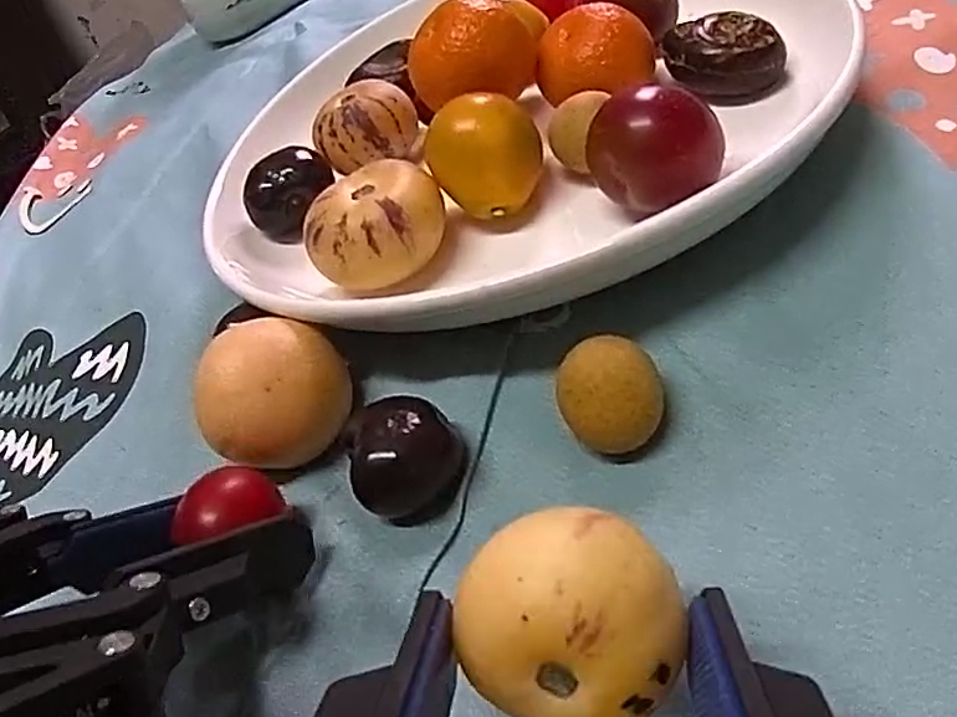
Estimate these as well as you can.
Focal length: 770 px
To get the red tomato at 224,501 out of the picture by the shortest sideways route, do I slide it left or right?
Left.
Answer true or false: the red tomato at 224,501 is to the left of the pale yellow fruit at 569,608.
True.
